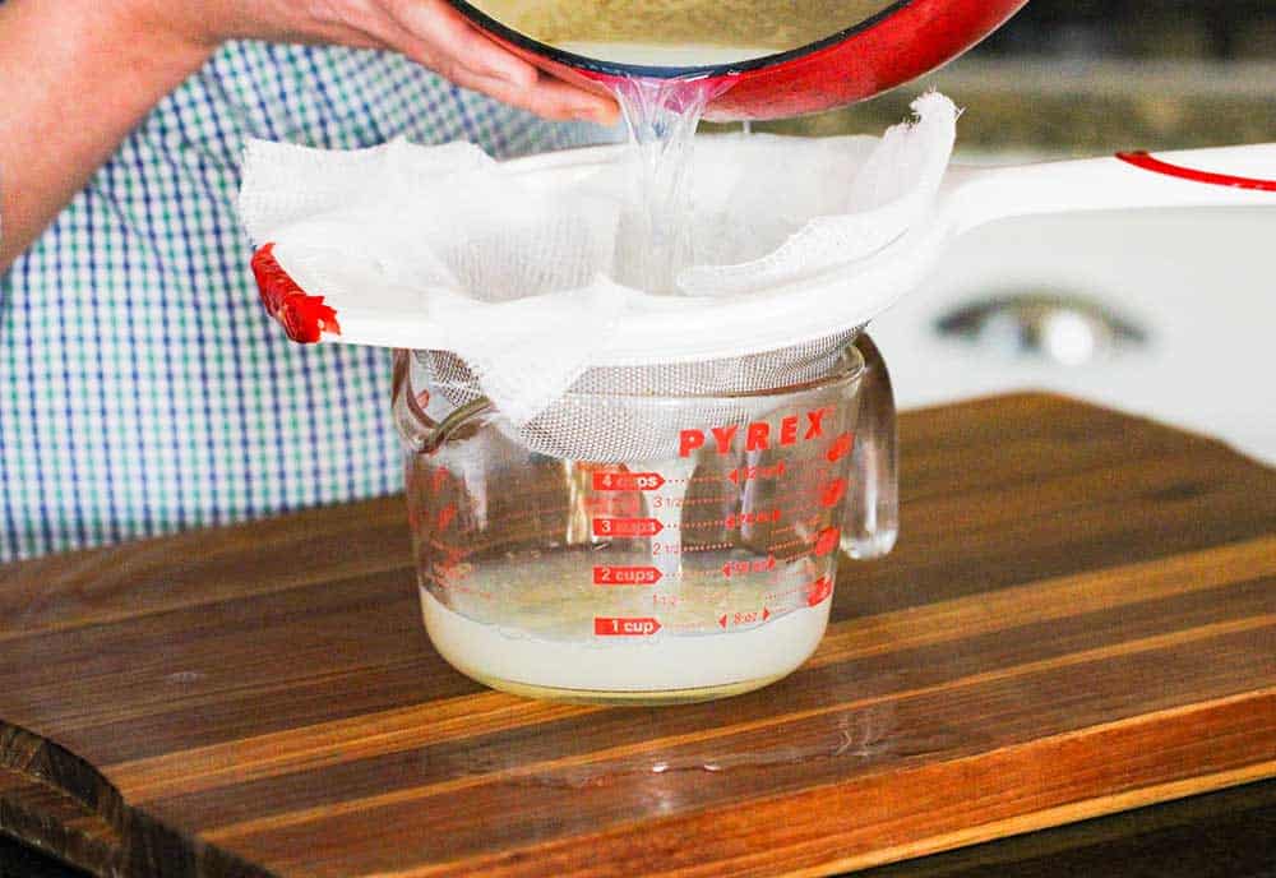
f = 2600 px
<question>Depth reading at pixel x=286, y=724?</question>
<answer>roughly 82.4 centimetres</answer>
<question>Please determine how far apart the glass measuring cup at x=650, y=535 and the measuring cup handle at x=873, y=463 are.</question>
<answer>roughly 10.7 centimetres</answer>
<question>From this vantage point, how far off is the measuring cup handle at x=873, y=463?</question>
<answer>roughly 89.7 centimetres</answer>
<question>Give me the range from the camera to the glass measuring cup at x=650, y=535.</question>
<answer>roughly 82.6 centimetres</answer>
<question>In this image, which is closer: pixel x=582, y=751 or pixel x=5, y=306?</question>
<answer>pixel x=582, y=751</answer>
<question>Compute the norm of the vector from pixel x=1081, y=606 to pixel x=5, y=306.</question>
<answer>roughly 46.0 centimetres</answer>
